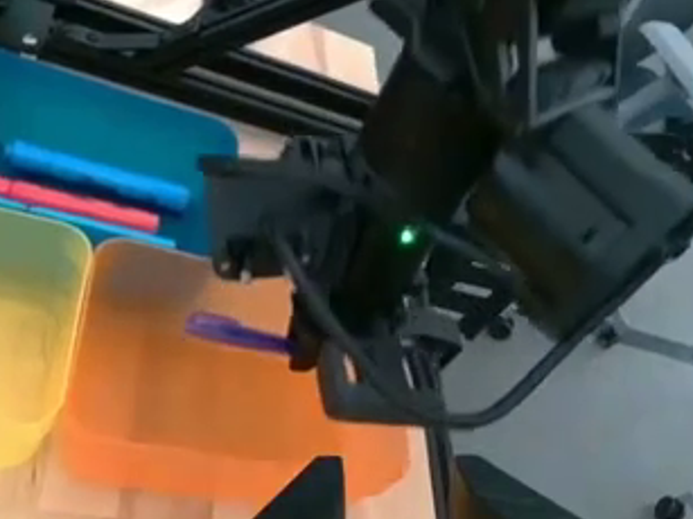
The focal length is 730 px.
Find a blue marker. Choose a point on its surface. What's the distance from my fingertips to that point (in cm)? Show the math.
Where the fingertips would meet: at (403, 495), depth ≈ 11.0 cm
Blue marker: at (136, 188), depth ≈ 49.3 cm
Forward = object depth − fingertip depth = 49.3 − 11.0 = 38.3 cm
Right of the fingertips ≈ -14.4 cm
Down from the fingertips ≈ -14.0 cm
Straight-line distance = √(forward² + right² + down²) = √(38.3² + (-14.4)² + (-14.0)²) = 43.2 cm
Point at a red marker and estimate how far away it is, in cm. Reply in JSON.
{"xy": [1, 183], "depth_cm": 45.7}
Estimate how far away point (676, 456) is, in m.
1.960
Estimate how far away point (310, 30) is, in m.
0.727
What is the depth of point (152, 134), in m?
0.485
